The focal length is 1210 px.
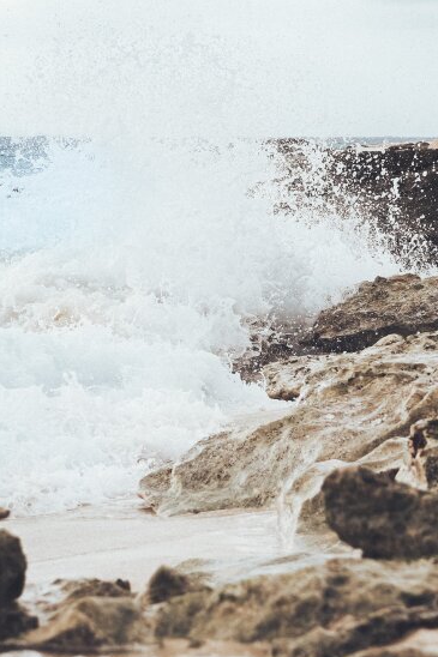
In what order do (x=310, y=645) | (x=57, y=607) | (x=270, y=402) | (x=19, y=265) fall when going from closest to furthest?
(x=310, y=645) → (x=57, y=607) → (x=270, y=402) → (x=19, y=265)

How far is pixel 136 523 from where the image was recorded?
5.15 m

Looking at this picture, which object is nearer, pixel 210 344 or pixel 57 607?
pixel 57 607

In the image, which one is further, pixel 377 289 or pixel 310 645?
pixel 377 289

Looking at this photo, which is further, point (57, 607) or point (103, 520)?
point (103, 520)

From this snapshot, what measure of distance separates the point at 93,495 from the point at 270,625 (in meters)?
3.32

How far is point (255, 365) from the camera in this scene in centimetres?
910

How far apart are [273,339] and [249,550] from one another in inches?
226

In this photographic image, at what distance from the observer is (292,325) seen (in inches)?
408

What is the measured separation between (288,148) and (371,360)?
9.18 meters

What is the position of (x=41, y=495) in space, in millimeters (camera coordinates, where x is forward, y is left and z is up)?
(5875, 864, -815)

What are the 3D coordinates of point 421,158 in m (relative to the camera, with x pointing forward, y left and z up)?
(13.46, -2.26, 1.89)

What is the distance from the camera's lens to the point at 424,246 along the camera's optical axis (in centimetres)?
1226

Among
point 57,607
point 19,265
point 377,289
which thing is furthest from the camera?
point 19,265

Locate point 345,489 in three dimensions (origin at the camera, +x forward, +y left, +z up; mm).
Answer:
(2952, -309, -396)

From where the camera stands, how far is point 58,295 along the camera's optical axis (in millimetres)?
11482

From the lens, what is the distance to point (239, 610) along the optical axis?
272 cm

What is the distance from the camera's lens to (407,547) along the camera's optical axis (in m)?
2.92

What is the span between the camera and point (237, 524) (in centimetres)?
473

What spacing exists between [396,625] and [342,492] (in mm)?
497

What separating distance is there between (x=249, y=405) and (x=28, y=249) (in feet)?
28.9

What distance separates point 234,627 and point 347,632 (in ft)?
1.00

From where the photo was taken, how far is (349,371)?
5.69m
